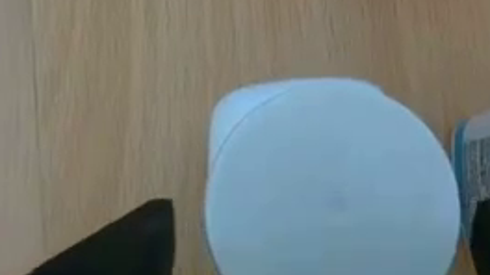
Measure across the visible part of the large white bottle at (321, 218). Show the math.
Real span: about 3.7 cm
Endpoints: (205, 218), (459, 218)
Span in the image = 459 - 205 = 254 px
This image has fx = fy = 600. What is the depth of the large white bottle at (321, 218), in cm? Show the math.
Depth = focal length * real span / span in the image = 600 * 3.7 / 254 = 8.7 cm
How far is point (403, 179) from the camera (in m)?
0.09
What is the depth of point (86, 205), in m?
0.17
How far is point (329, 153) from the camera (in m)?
0.09
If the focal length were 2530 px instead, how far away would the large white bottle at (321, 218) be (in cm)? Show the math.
Depth = focal length * real span / span in the image = 2530 * 3.7 / 254 = 36.9 cm
